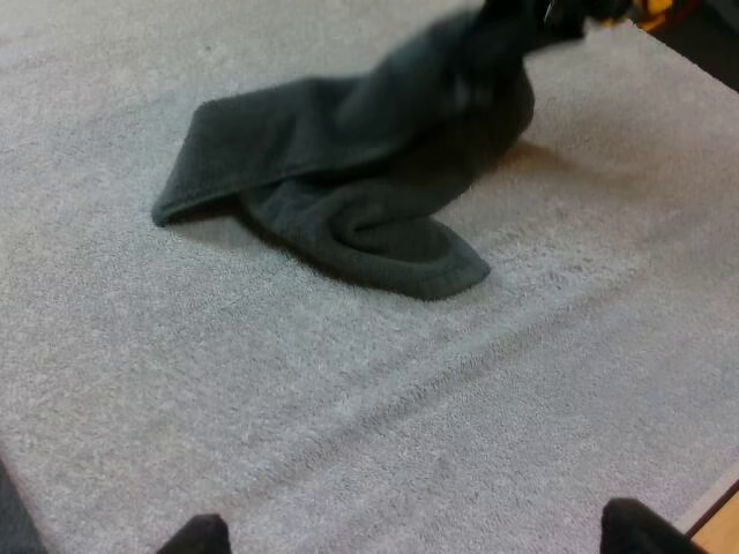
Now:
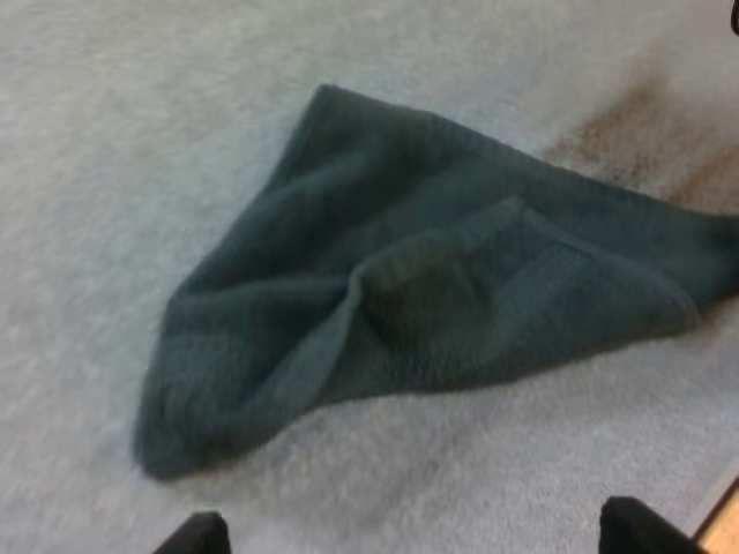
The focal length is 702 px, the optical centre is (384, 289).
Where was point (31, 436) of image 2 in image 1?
[109, 411]
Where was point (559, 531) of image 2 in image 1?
[542, 527]
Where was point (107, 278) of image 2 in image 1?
[180, 304]
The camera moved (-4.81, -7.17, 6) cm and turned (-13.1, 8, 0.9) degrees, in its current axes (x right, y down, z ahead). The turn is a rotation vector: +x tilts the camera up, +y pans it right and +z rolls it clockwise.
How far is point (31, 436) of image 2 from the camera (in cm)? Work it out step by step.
In image 1: (109, 411)
Lens distortion: small
With the camera's turn undone = (109, 411) rotated by (13.1, -8, -0.9) degrees = (-6, 257)
Parallax in y = 257 - 436 = -179 px
Pixels from centre = 257 - 289 = -32 px
Depth = (focal length * move down - pixels from centre * move ahead) / parallax = (702 * (-7.17) - (-32) * 6) / (-179) = (-5033.34 - (-192)) / (-179) = -4841.34 / (-179) = 27.0 cm
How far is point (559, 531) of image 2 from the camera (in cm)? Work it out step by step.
In image 1: (542, 527)
Lens distortion: small
With the camera's turn undone = (542, 527) rotated by (13.1, -8, -0.9) degrees = (438, 353)
Parallax in y = 353 - 531 = -178 px
Pixels from centre = 353 - 289 = 64 px
Depth = (focal length * move down - pixels from centre * move ahead) / parallax = (702 * (-7.17) - 64 * 6) / (-178) = (-5033.34 - 384) / (-178) = -5417.34 / (-178) = 30.4 cm
